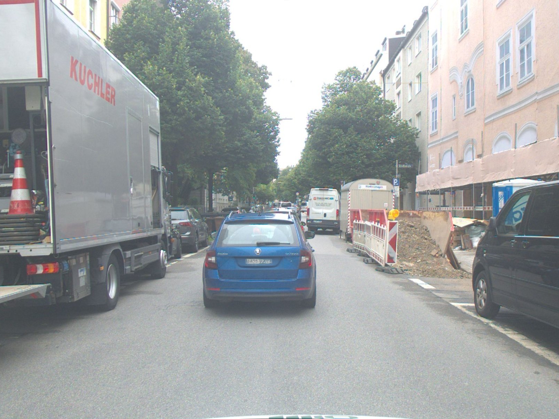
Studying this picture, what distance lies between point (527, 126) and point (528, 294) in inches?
560

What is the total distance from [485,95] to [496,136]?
7.53 ft

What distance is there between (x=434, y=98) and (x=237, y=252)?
26637mm

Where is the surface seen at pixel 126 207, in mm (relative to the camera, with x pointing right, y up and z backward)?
(-2487, 35, -9231)

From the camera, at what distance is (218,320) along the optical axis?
770 cm

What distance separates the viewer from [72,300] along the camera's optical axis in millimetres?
7361

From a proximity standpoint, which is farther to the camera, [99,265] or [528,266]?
[99,265]

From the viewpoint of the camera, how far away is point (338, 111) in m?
39.2

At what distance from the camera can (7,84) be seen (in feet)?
20.3

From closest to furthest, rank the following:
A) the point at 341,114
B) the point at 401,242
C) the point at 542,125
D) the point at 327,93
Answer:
the point at 401,242, the point at 542,125, the point at 341,114, the point at 327,93

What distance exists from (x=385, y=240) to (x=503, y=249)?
674 cm

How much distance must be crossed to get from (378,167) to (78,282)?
33.4 m

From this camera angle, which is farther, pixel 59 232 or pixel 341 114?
pixel 341 114

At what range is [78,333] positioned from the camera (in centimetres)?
693

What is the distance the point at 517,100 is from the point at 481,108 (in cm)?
388

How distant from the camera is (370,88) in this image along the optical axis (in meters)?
41.7

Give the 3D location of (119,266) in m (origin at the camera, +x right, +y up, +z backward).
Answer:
(-2.61, -0.89, -9.25)

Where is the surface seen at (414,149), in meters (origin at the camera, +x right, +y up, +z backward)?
(10.08, 4.25, -42.01)

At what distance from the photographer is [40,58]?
6.33 meters

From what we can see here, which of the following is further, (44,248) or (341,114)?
(341,114)

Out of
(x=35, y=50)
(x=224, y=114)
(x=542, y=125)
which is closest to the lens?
(x=35, y=50)

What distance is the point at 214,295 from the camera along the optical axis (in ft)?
25.8

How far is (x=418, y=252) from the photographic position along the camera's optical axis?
1562cm
